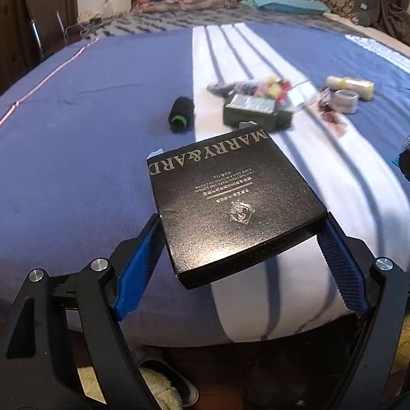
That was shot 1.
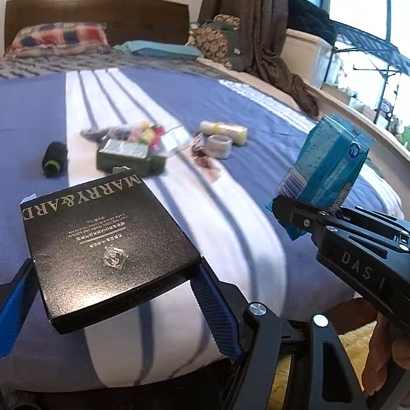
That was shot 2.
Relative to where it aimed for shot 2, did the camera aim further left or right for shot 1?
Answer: left
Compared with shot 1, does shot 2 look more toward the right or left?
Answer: right
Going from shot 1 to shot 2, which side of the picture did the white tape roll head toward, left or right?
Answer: left
